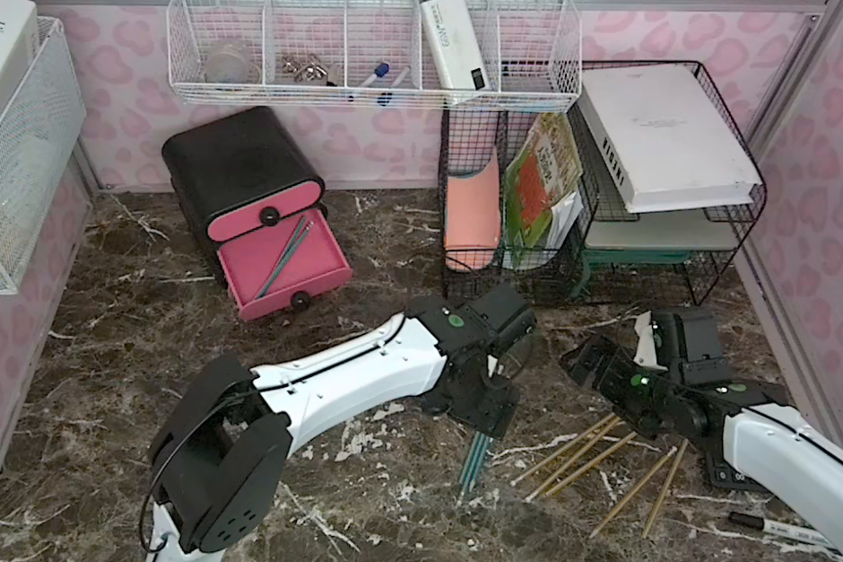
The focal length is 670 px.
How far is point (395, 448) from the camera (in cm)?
91.8
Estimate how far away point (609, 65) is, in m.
1.067
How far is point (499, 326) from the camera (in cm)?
68.9
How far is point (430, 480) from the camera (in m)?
0.888
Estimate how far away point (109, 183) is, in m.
1.263
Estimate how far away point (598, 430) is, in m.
0.928
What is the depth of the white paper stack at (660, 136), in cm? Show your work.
Edge pixels: (588, 143), (733, 130)
Actual size ≈ 20.0 cm
Apparent size = √((733 − 588)² + (143 − 130)²) = 146 px
Depth = focal length × actual size ÷ apparent size = 670 × 20.0 ÷ 146 = 91.8 cm
